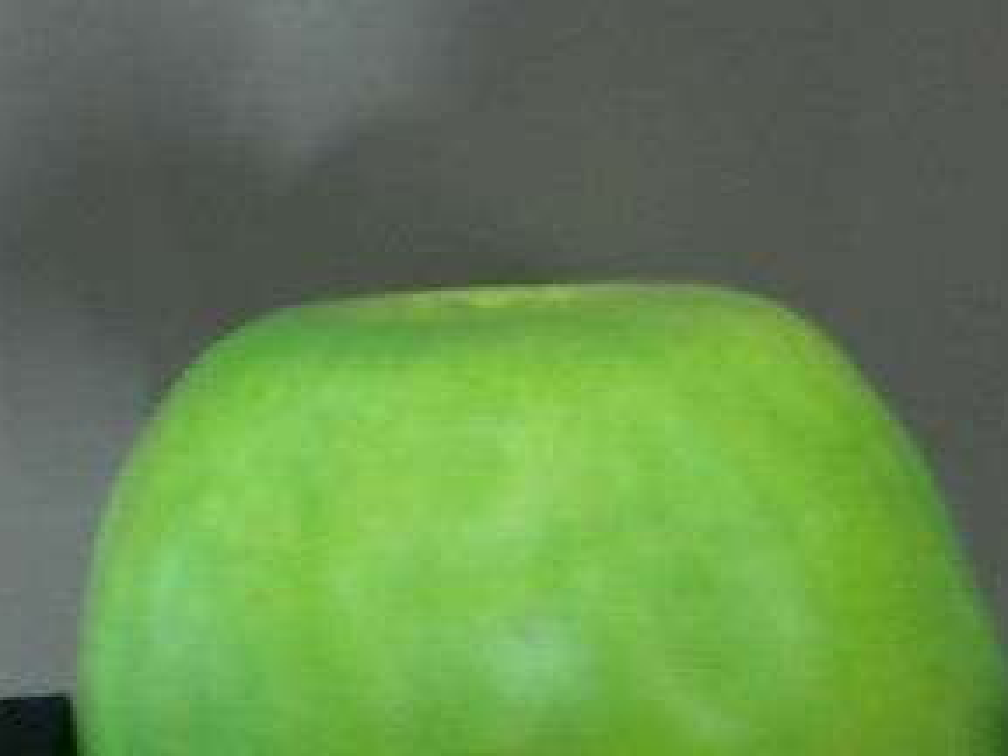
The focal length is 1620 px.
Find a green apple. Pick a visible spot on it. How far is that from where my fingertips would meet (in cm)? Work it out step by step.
Where the fingertips would meet: pixel (548, 728), depth ≈ 16.0 cm
Green apple: pixel (540, 631), depth ≈ 13.2 cm
Ahead = object depth - fingertip depth = 13.2 - 16.0 = -2.8 cm
Right of the fingertips ≈ -0.3 cm
Down from the fingertips ≈ -1.8 cm
Distance = √(ahead² + right² + down²) = √((-2.8)² + (-0.3)² + (-1.8)²) = 3.3 cm
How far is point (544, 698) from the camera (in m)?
0.13
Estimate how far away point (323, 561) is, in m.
0.14
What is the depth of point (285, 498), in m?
0.14
